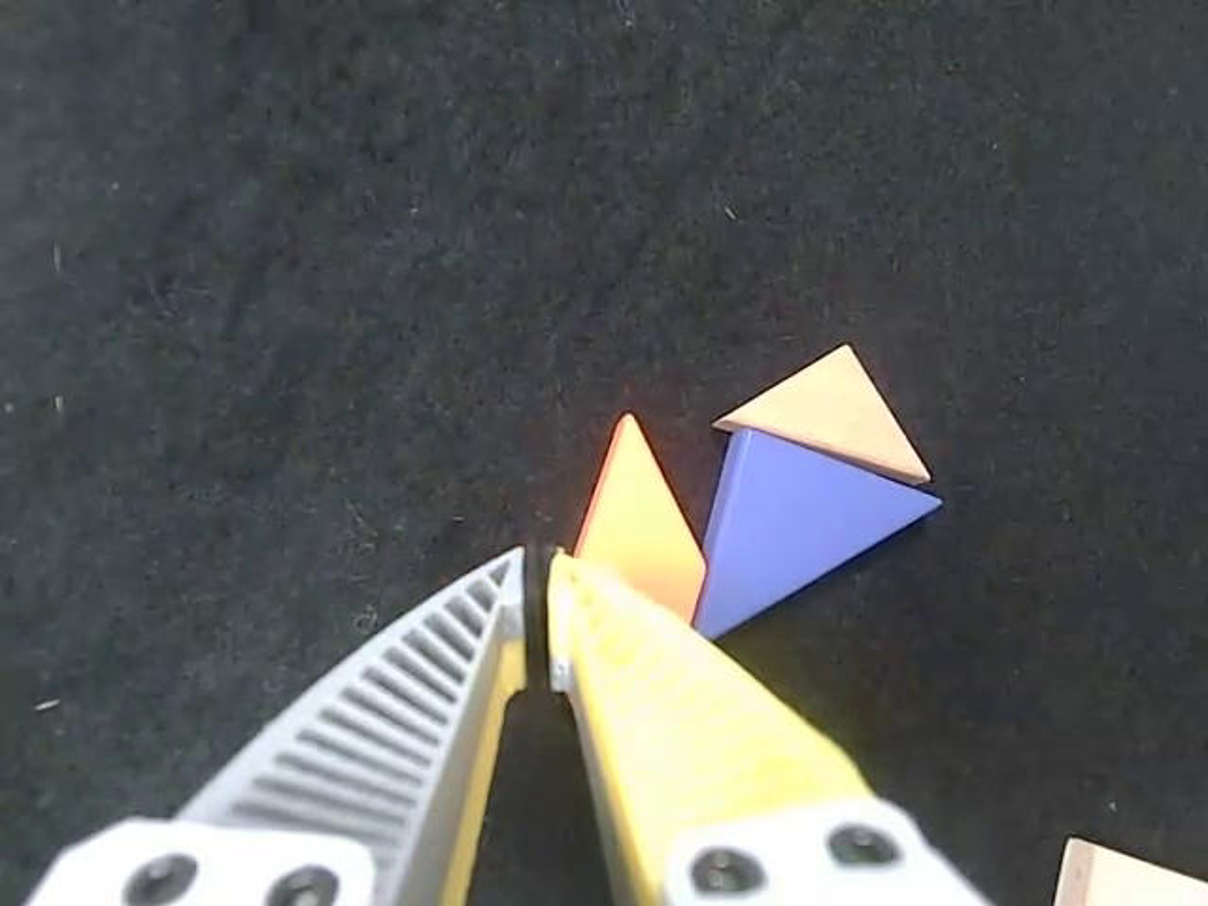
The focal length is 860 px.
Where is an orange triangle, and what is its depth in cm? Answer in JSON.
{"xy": [827, 406], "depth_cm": 18.3}
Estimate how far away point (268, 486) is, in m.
0.161
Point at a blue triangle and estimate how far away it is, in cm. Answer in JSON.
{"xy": [799, 510], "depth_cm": 17.6}
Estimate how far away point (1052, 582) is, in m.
0.194
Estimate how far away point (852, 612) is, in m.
0.182
